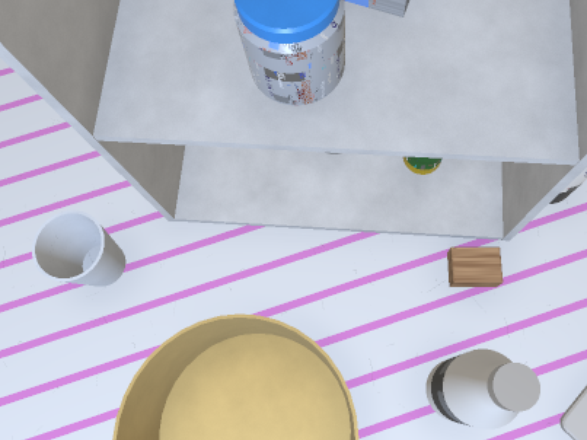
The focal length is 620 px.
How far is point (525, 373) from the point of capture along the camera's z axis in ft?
1.288

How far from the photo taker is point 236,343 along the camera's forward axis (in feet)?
2.099

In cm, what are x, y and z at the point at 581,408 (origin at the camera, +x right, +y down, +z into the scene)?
(27.7, 18.1, 58.6)

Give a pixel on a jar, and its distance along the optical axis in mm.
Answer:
(292, 22), 362 mm

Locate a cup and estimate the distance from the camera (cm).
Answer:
(76, 251), 66.2 cm

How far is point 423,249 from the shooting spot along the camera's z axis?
2.143ft

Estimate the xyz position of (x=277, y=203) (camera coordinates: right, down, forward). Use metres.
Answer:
(-0.017, -0.018, 0.672)

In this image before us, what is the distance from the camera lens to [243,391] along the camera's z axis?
2.055 ft

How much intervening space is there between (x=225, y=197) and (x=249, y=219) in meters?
0.038

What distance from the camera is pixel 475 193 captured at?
2.152 ft

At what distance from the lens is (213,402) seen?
626 mm

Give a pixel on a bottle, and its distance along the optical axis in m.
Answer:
[481, 389], 0.427 m

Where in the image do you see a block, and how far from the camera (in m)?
[475,267], 0.614 m

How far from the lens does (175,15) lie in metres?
0.484

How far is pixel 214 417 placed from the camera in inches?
24.49
